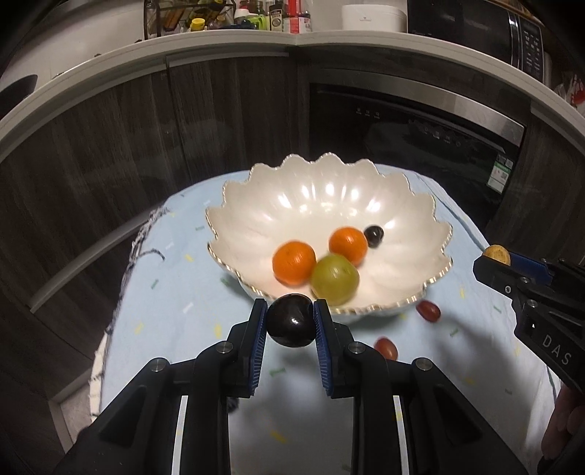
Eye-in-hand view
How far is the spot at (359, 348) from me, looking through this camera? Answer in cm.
7.3 centimeters.
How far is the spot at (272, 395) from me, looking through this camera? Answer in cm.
16.3 centimeters.
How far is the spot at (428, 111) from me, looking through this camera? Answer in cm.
36.8 centimeters.
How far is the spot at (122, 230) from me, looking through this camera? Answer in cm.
42.7 centimeters.
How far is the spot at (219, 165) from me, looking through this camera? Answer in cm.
55.1 centimeters.
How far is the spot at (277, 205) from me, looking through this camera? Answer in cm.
32.8 centimeters.
